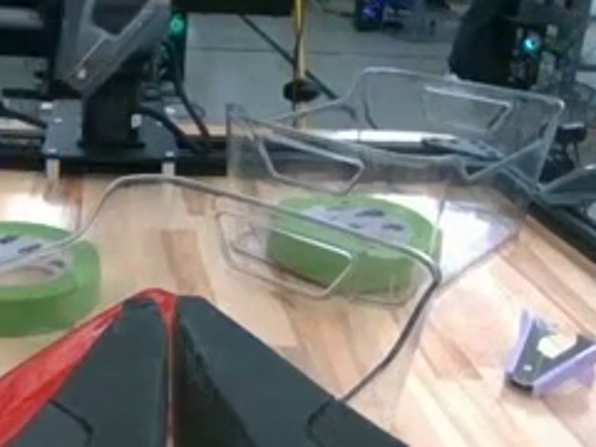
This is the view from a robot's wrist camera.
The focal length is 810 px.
the camera and the point at (525, 3) less than 1000 centimetres apart? Yes or no?
yes
How much distance separates the camera from the point at (3, 26), in cm?
roughly 116.4 centimetres
depth check: the point at (532, 162) vs the point at (3, 363), which is farther
the point at (532, 162)
Which sits further from the lens, the point at (329, 234) or the point at (413, 6)?
the point at (413, 6)
